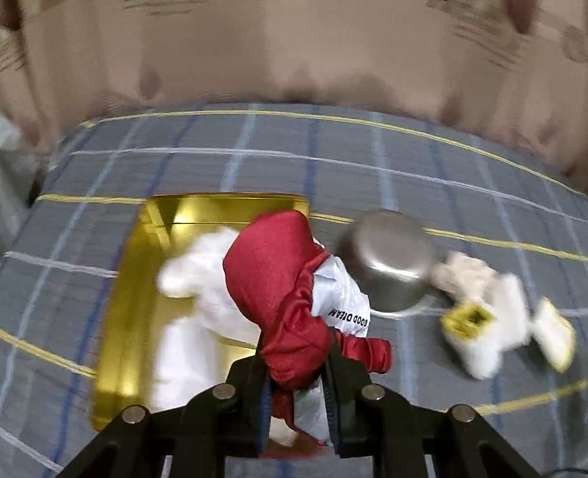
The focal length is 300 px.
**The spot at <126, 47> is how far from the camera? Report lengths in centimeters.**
~39.1 cm

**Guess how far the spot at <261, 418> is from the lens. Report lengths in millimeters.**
~71 mm

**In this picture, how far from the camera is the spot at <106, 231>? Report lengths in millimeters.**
~315 mm

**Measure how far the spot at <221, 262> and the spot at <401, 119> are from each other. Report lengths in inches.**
~16.4 in

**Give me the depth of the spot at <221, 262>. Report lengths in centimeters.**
~26.1 cm

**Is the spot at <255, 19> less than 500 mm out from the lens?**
yes

